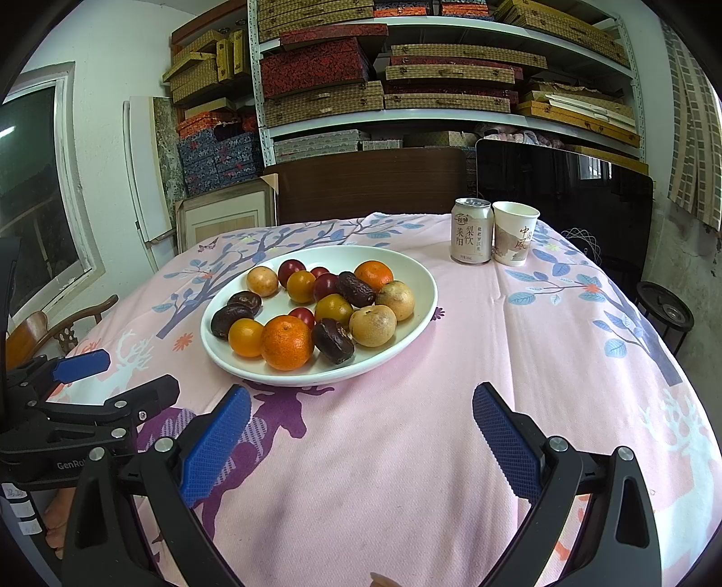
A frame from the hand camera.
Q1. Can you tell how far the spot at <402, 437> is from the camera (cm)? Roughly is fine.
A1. Close to 18 cm.

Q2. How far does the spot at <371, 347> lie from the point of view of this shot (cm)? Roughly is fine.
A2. I'd estimate 25 cm.

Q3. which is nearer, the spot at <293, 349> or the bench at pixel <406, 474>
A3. It looks like the bench at pixel <406, 474> is nearer.

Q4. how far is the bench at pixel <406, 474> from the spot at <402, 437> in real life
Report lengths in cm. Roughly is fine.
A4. Straight line: 3 cm.

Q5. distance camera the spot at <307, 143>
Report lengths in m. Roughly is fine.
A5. The depth is 1.08 m.

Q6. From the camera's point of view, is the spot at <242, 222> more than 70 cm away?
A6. yep

